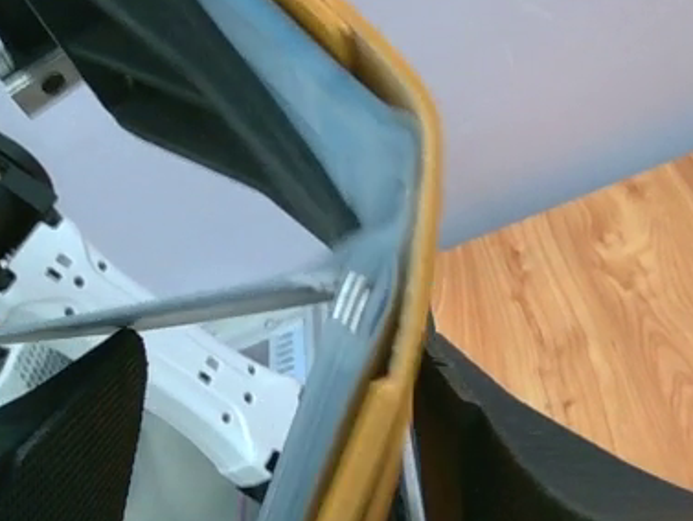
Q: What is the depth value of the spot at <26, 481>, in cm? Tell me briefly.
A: Estimated at 8.6 cm.
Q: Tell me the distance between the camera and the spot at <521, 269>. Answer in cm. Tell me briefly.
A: 71.3 cm, roughly.
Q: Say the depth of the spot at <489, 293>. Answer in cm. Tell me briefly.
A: 70.9 cm from the camera.
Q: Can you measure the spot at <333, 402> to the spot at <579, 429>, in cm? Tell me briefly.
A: Estimated: 51.5 cm.
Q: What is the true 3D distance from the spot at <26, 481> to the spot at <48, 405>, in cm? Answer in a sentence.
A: That's roughly 1.8 cm.
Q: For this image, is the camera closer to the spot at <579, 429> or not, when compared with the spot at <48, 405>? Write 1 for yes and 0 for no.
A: 0
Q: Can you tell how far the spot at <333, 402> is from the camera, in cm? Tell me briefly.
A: Close to 10.0 cm.
